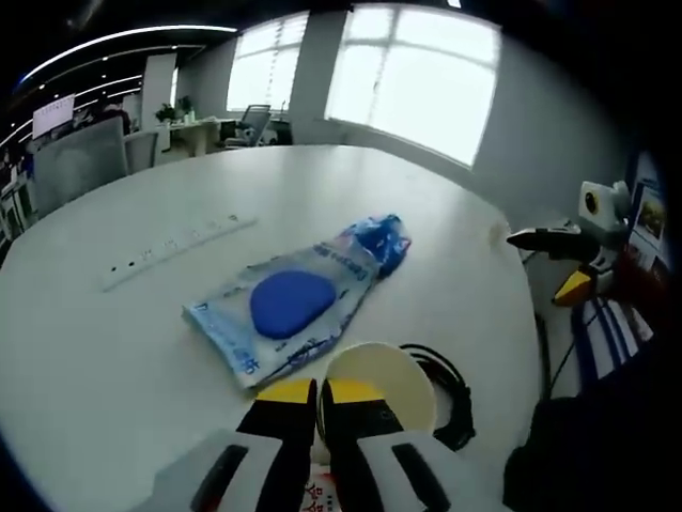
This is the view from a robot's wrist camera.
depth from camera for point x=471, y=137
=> approximately 1547 millimetres
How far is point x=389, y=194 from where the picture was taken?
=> approximately 591 millimetres
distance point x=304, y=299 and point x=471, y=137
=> approximately 2087 millimetres
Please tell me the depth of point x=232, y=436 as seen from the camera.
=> approximately 47 millimetres
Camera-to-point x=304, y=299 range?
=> approximately 239 millimetres
